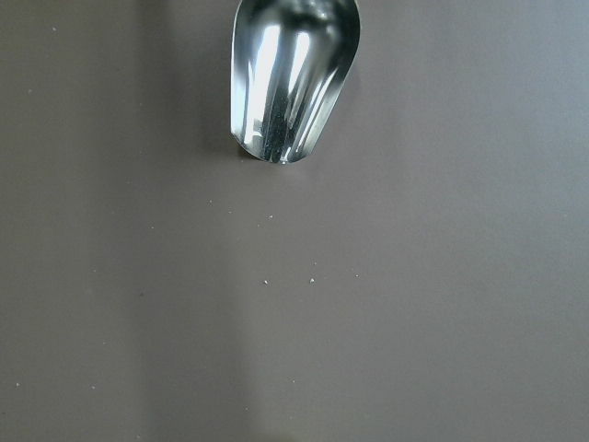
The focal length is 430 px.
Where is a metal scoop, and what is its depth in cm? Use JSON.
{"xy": [295, 46], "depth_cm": 33.6}
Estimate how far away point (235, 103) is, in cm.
33.7
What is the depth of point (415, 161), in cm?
36.0
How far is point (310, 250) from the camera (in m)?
0.360
